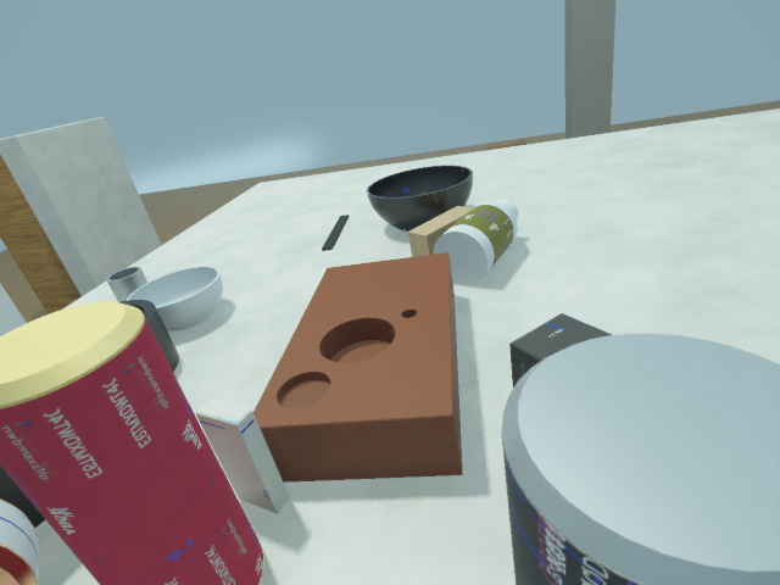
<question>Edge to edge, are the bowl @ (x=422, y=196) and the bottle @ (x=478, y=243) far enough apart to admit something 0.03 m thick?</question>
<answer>yep</answer>
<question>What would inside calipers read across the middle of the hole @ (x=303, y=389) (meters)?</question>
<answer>0.03</answer>
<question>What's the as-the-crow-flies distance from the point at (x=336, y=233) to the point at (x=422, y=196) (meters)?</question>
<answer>0.14</answer>
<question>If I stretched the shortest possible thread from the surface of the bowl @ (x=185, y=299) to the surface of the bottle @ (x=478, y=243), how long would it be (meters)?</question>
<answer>0.20</answer>
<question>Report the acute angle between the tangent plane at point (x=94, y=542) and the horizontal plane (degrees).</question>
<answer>90</answer>
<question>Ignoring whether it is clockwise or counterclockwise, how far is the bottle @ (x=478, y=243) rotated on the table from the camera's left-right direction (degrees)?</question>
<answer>58</answer>
